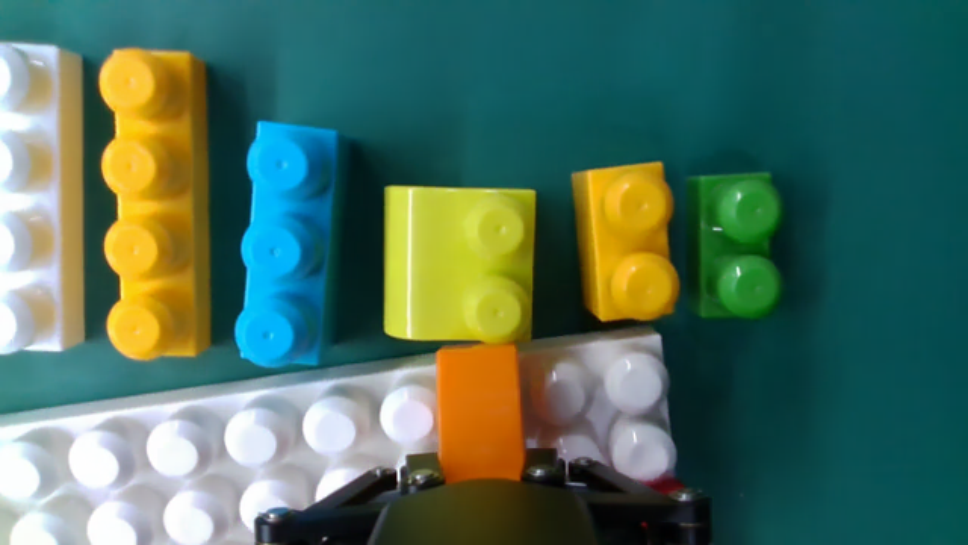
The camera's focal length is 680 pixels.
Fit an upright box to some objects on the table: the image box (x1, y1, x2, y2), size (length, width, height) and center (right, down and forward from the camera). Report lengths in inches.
- blue toy brick: [236, 121, 346, 368]; [3.6, 1.3, 2.2]; [-3.0, -0.5, 11.3] in
- yellow toy brick: [572, 162, 679, 321]; [2.4, 1.3, 2.2]; [2.3, -0.5, 11.5] in
- yellow toy brick: [100, 48, 210, 360]; [4.9, 1.2, 1.5]; [-5.3, -1.1, 11.5] in
- yellow toy brick: [384, 186, 535, 344]; [2.4, 2.4, 2.3]; [-0.4, -0.2, 11.4] in
- lime green toy brick: [687, 173, 782, 319]; [2.5, 1.2, 1.5]; [4.3, -0.5, 12.0] in

